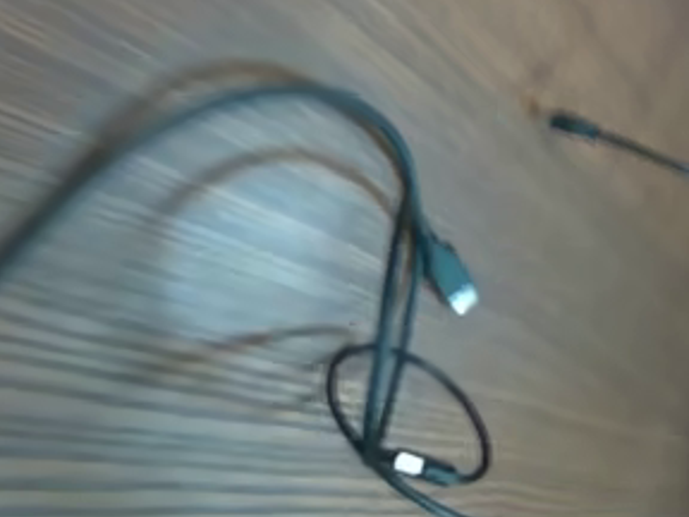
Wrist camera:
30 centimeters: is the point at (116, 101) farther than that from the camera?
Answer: no
